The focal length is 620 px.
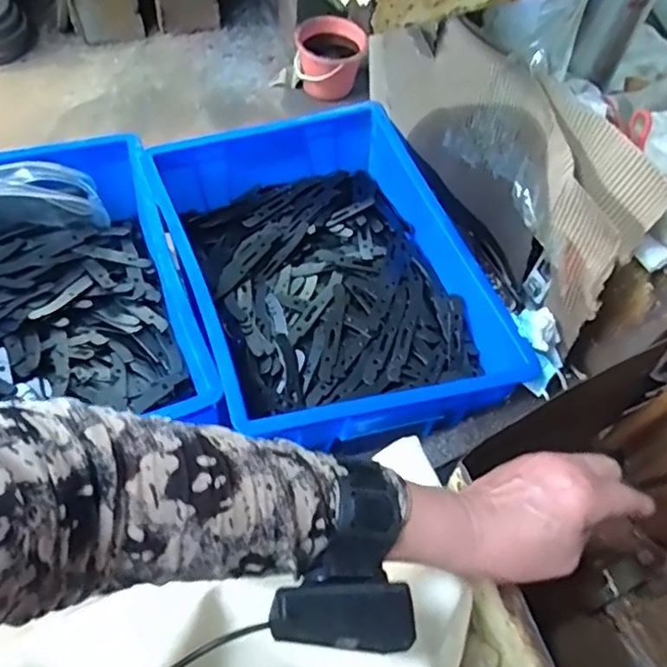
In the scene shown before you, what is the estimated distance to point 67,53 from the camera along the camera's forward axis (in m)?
1.99

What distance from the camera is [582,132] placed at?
1.645 ft

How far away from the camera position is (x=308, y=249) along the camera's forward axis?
757mm

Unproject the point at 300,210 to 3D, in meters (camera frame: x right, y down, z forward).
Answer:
(-0.042, -0.156, 0.787)

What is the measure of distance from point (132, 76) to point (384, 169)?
1.41m

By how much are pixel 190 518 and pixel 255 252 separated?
1.657 ft

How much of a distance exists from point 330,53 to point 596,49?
1.49 metres

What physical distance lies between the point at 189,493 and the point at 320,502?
0.232ft

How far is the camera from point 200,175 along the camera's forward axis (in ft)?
2.58

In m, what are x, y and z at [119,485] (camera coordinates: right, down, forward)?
(-0.090, 0.064, 0.260)

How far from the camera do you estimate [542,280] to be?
650mm

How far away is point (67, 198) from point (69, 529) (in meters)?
0.57

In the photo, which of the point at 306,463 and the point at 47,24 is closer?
the point at 306,463

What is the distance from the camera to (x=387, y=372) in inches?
26.00

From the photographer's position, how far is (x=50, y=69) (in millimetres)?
2016

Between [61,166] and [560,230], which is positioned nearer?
[560,230]

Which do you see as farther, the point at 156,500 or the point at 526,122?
the point at 526,122

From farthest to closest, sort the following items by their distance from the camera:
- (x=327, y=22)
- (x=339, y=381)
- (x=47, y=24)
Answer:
(x=47, y=24)
(x=327, y=22)
(x=339, y=381)

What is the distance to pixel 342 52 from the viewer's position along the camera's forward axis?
192.2cm

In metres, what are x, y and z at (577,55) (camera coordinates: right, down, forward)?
(0.231, -0.264, 0.589)

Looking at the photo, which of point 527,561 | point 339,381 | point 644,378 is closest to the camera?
point 527,561

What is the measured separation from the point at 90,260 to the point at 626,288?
0.57 m

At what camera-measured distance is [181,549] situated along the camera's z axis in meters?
0.28
